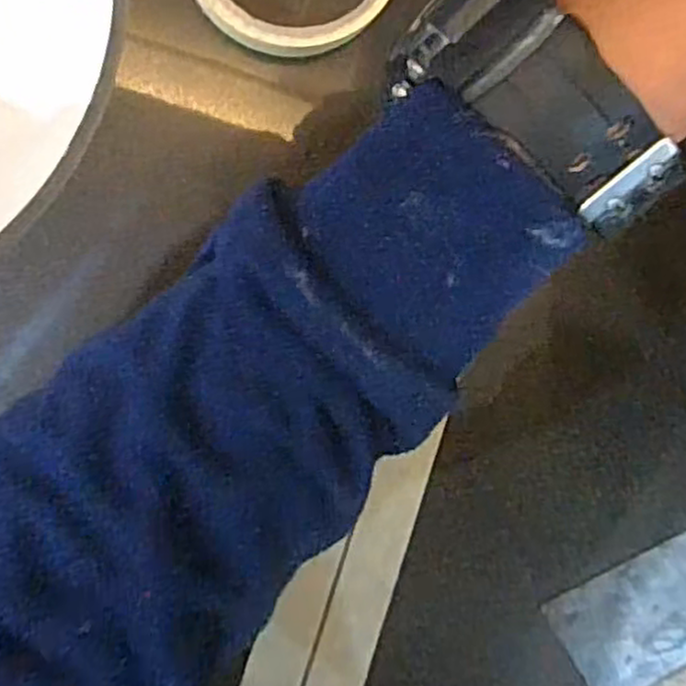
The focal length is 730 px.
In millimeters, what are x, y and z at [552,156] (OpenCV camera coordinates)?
(41, -37, 137)

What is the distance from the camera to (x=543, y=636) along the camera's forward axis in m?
0.36

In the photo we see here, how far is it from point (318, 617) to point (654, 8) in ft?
0.94

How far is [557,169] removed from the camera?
0.14 m

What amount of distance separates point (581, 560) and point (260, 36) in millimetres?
270

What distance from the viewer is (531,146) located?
0.14 meters

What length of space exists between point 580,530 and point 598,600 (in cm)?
3.3

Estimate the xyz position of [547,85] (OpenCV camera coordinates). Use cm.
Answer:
(3.9, -4.9, 13.0)

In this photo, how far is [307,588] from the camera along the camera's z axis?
1.123ft

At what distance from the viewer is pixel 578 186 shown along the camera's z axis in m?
0.14

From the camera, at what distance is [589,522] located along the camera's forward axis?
356 millimetres

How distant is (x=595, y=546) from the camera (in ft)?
1.18

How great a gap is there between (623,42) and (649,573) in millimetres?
298

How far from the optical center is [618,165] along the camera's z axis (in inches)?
5.52

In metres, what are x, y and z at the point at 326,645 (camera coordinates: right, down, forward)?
(-0.006, 0.120, 0.349)

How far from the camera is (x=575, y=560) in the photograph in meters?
0.36
